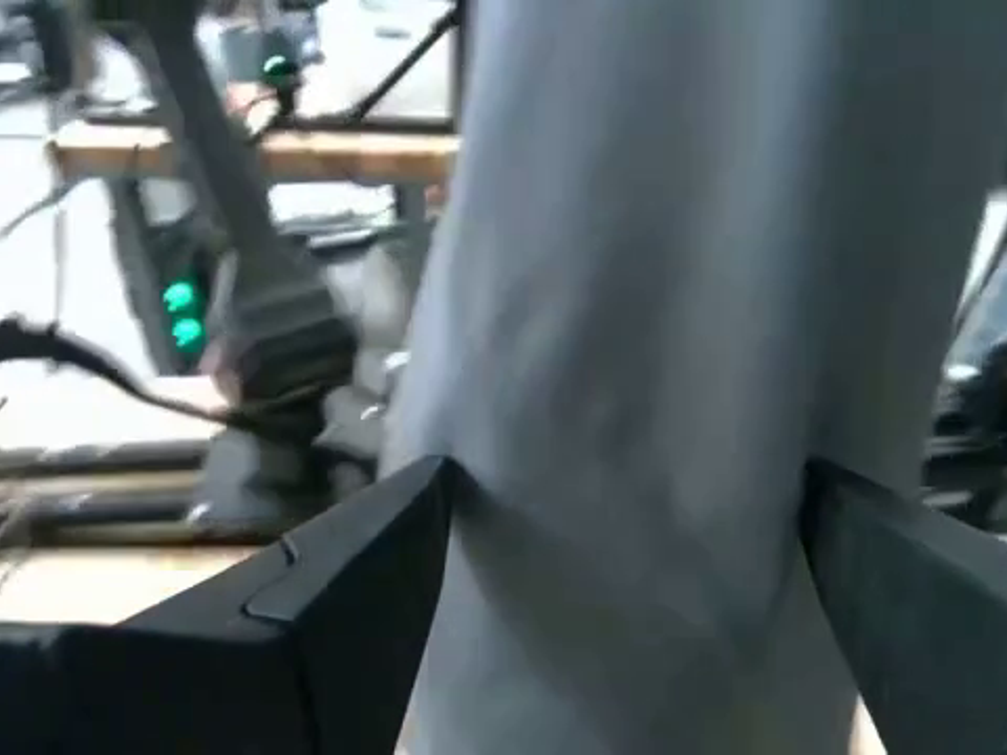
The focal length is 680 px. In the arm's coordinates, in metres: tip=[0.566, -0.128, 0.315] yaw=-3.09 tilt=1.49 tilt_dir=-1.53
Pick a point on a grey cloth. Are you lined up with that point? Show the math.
Grey cloth: pixel (726, 168)
Where the gripper would land if lowered straight down: (629, 501)
Offset right in the image ~ 0.008 m
Offset up in the image ~ 0.009 m
Image right, in the arm's axes = (cos(yaw), sin(yaw)) = (cos(-3.09), sin(-3.09)) = (-0.999, -0.052)
Image up, in the arm's axes = (-sin(yaw), cos(yaw)) = (0.052, -0.999)
Move = offset right * image right + offset up * image up = 0.008 * (-0.999, -0.052) + 0.009 * (0.052, -0.999) = (-0.008, -0.009) m
New position = tip + move = (0.566, -0.128) + (-0.008, -0.009) = (0.558, -0.137) m
Length of the move = sqrt((-0.008)**2 + (-0.009)**2) = 0.012 m
Lined up (within 0.02 m)? 0.012 < 0.02, so yes
